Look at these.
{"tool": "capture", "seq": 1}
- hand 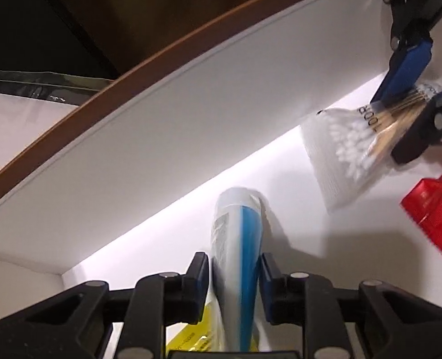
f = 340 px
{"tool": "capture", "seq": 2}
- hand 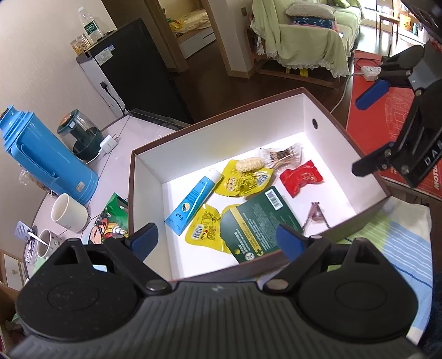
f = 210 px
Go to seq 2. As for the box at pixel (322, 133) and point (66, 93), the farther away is point (66, 93).
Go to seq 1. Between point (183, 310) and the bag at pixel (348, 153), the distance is 12.0 cm.
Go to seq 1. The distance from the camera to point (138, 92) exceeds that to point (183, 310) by 3.2 cm.
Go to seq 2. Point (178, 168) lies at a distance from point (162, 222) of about 11.7 cm.
